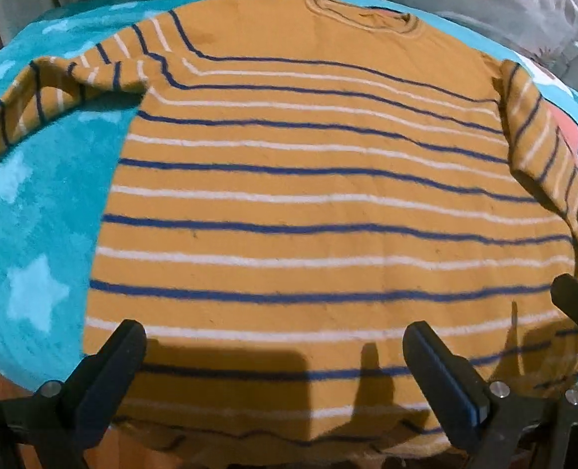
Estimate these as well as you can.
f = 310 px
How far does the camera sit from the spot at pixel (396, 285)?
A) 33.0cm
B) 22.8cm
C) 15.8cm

C)

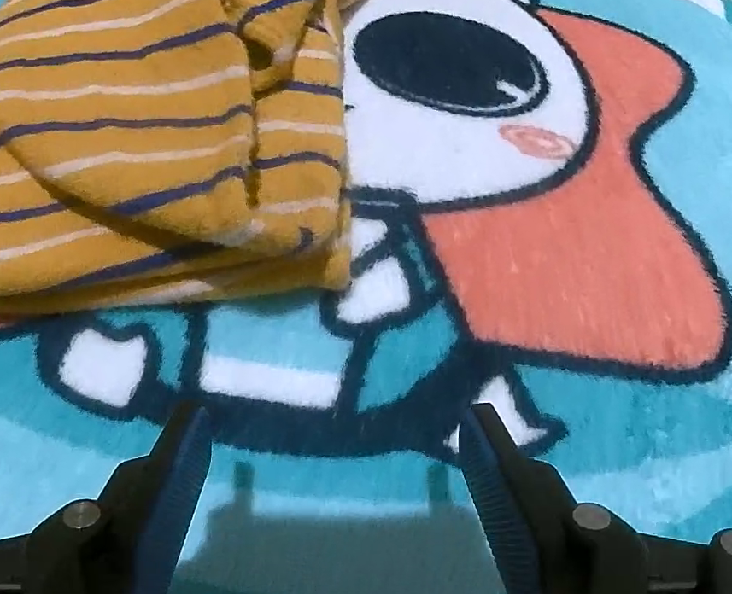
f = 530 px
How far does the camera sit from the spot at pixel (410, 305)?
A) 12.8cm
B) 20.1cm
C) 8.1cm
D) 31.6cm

B)

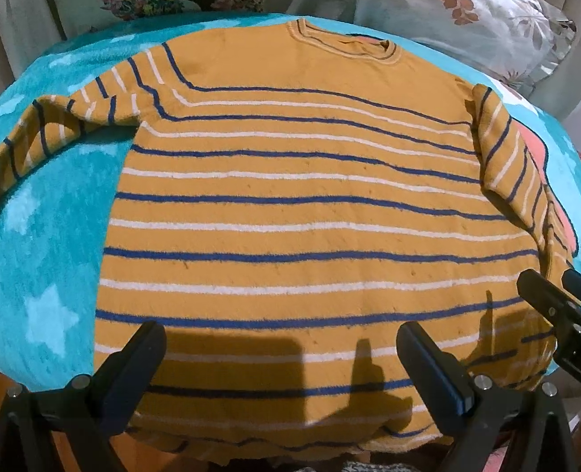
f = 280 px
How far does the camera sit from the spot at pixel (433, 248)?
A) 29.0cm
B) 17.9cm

B)

